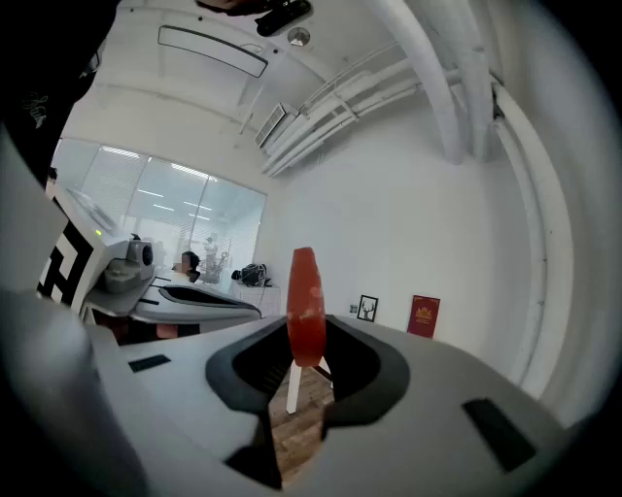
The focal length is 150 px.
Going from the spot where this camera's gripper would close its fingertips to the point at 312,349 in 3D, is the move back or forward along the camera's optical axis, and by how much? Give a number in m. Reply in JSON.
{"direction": "back", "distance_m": 0.022}

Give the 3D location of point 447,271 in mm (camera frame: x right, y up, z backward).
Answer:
(843, -167, -715)

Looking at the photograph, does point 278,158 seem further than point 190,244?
Yes

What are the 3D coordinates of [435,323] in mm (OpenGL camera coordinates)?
(755, -483, -672)

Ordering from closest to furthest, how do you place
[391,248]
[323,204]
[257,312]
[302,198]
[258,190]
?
1. [257,312]
2. [391,248]
3. [323,204]
4. [302,198]
5. [258,190]

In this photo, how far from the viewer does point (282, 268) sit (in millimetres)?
2264

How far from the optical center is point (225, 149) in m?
2.146

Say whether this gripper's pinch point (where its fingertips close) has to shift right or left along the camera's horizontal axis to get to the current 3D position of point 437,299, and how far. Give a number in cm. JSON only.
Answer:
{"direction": "right", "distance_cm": 77.0}

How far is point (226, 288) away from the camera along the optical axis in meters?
2.300

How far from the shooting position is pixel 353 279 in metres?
1.261

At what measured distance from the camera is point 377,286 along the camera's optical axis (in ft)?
3.524

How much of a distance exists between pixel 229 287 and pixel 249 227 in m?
1.103

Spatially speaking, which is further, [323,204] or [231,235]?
[231,235]

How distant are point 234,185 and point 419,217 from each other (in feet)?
8.839

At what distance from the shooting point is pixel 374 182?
1257mm

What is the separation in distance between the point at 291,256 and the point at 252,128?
2591 millimetres

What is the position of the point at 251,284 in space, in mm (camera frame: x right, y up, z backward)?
(-860, -571, -1953)

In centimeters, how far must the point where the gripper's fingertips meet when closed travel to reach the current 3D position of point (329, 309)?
142.0

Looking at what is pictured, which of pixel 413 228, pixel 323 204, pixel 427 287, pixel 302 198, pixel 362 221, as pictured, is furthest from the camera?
pixel 302 198

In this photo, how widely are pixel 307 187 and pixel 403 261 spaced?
5.640ft

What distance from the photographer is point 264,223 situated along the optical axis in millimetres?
2666

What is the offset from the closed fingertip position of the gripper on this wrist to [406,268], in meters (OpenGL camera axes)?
(0.678, -0.116, -0.824)

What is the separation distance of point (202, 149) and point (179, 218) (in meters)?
1.236

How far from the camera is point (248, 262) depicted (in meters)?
2.527

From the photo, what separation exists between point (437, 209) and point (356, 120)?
1211 mm

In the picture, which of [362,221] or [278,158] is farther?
[278,158]

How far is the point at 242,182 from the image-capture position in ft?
7.820
